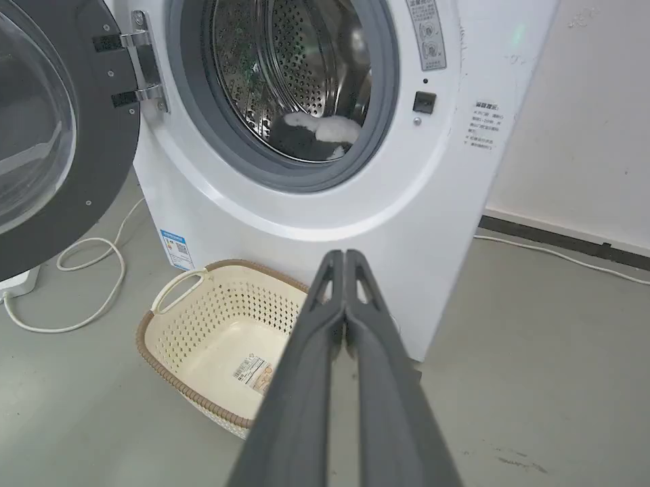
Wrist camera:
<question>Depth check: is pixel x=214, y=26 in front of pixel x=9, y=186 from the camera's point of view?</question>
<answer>no</answer>
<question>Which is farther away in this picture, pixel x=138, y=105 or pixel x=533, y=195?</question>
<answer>pixel x=533, y=195</answer>
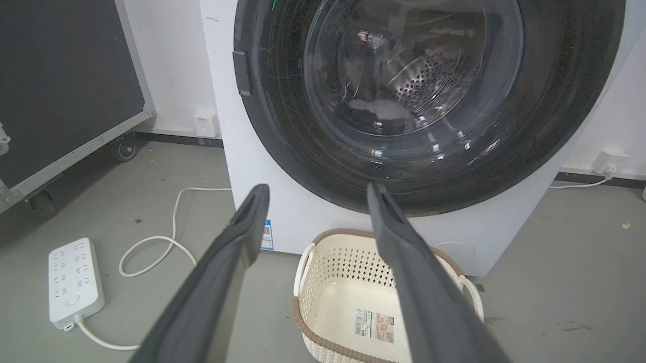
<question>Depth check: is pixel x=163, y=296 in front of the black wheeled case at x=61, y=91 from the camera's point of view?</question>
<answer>yes</answer>
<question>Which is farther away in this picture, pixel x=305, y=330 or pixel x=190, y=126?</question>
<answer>pixel x=190, y=126</answer>
